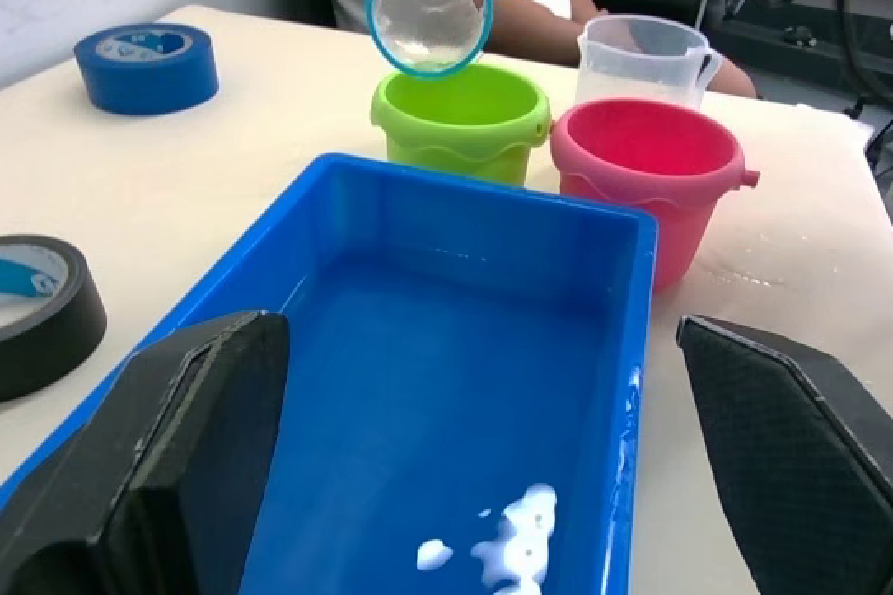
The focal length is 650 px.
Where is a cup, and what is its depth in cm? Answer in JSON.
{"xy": [645, 60], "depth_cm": 44.9}
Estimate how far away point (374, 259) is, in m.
0.390
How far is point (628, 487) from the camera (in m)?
0.207
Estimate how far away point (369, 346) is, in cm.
34.0
